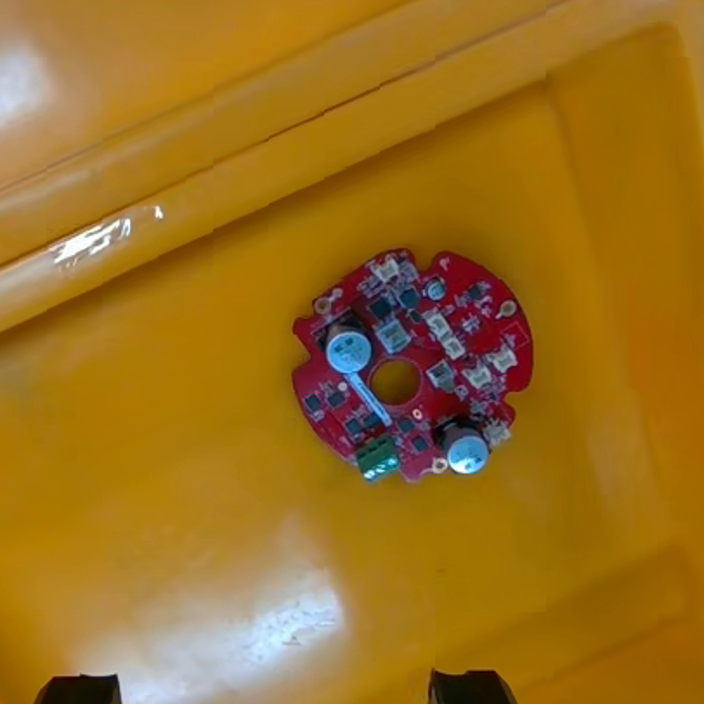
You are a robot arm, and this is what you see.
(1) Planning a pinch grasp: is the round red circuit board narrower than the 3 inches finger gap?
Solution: no
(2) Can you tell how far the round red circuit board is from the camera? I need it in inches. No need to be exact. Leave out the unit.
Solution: 10
